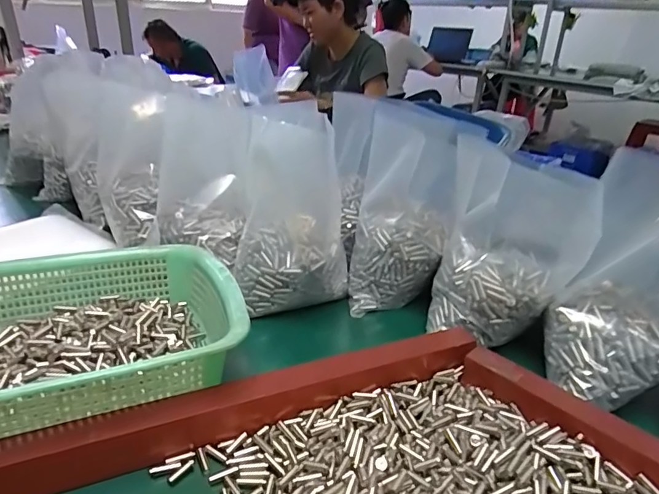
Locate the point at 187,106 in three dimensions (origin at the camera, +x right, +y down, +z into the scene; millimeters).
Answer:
(-174, -172, 562)

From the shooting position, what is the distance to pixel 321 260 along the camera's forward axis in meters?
0.498

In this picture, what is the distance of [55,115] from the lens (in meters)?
0.799

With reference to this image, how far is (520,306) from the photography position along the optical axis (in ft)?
1.455

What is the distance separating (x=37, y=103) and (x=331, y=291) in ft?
2.085

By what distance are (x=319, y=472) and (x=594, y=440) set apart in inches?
8.32

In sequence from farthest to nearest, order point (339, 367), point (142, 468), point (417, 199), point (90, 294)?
point (417, 199) → point (90, 294) → point (339, 367) → point (142, 468)

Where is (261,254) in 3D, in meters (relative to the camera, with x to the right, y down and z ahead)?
(-0.073, 0.008, 0.497)

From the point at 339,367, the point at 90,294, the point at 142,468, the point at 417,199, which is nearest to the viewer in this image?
the point at 142,468

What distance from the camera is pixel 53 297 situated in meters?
0.468

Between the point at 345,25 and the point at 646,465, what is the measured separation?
1.474 m

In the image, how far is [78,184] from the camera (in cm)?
69.7

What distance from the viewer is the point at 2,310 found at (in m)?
0.449

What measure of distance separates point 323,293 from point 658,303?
0.332 meters

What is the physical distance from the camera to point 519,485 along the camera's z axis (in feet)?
1.070

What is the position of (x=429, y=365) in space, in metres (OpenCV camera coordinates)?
(0.095, 0.113, 0.436)

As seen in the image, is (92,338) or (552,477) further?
(92,338)

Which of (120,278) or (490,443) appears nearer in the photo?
(490,443)

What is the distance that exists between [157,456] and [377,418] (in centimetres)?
17.2

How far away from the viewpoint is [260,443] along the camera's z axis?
35.3cm

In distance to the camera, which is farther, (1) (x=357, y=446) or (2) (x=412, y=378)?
(2) (x=412, y=378)

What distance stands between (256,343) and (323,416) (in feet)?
0.509

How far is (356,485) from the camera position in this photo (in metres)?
0.312
